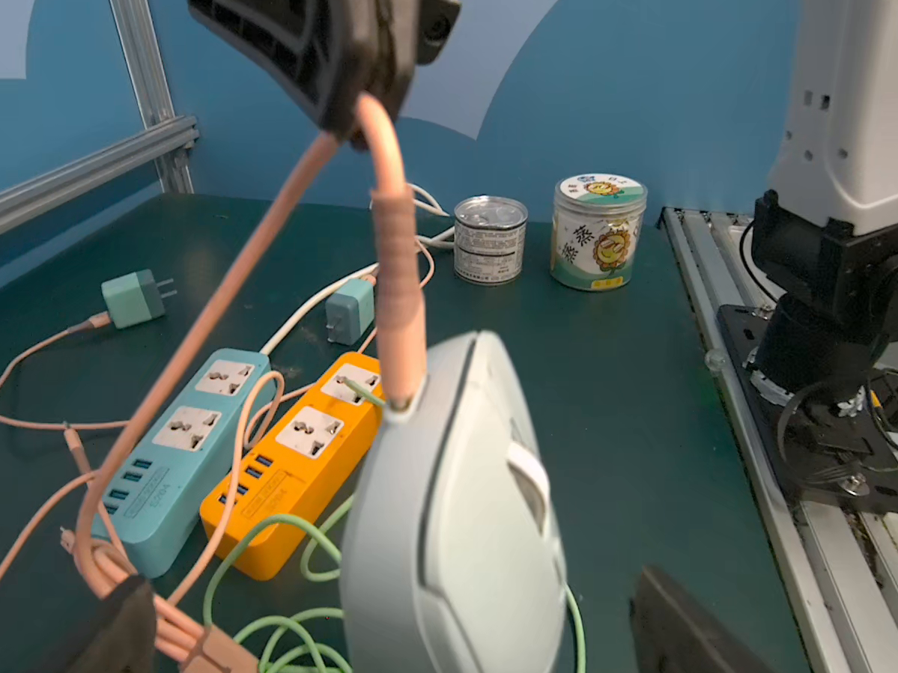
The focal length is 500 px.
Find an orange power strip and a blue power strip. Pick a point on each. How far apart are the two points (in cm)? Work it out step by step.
Orange power strip: at (298, 467), depth ≈ 29.1 cm
Blue power strip: at (181, 451), depth ≈ 30.4 cm
Gap in the image plane ≈ 7.3 cm
Depth gap = 30.4 - 29.1 = 1.3 cm
Total distance = √(gap in the image plane² + depth gap²) = √(7.3² + 1.3²) = 7.4 cm
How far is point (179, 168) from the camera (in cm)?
74.4
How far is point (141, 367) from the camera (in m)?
0.416
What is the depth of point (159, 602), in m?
0.180
